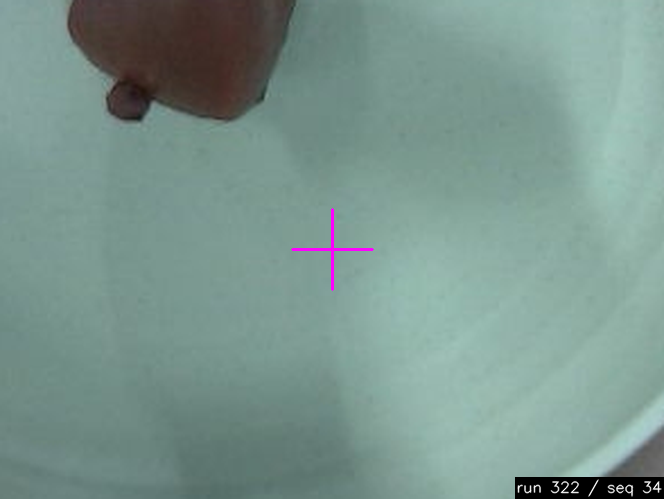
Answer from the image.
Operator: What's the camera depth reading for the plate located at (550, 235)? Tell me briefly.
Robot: The plate located at (550, 235) sits about 16.9 centimeters away.
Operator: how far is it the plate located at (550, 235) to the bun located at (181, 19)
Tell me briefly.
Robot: Just about 6.7 centimeters.
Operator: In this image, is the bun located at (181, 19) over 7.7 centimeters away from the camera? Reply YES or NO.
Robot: YES
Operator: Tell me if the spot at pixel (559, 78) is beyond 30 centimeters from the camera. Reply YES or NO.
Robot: NO
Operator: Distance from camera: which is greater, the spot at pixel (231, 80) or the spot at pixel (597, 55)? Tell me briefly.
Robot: The spot at pixel (597, 55) lies farther out.
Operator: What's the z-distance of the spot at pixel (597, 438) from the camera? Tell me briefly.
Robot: The camera is 14.8 centimeters from the spot at pixel (597, 438).
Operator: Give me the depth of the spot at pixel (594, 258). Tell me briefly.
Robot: The spot at pixel (594, 258) sits about 16.5 centimeters away.
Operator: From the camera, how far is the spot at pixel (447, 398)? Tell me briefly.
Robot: Somewhere near 15.9 centimeters.
